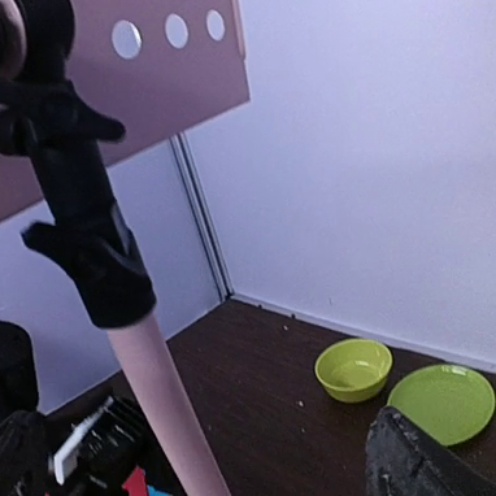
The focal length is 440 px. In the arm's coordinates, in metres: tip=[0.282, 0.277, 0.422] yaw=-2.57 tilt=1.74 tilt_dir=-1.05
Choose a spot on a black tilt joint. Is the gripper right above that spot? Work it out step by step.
Black tilt joint: pixel (55, 153)
Where the gripper would land: below the picture
Error right in the picture ≈ -0.028 m
Error up in the picture ≈ 0.055 m
Picture right, in the arm's axes = (cos(yaw), sin(yaw)) = (cos(-2.57), sin(-2.57)) = (-0.841, -0.541)
Picture up, in the arm's axes = (-sin(yaw), cos(yaw)) = (0.541, -0.841)
Move = error right × picture right + error up × picture up = -0.028 × (-0.841, -0.541) + 0.055 × (0.541, -0.841) = (0.053, -0.031) m
Target = tip + move = (0.282, 0.277) + (0.053, -0.031) = (0.335, 0.246) m
Length of the move = √(0.053² + (-0.031)²) = 0.061 m
Lined up (within 0.02 m)? 0.061 ≥ 0.02, so no
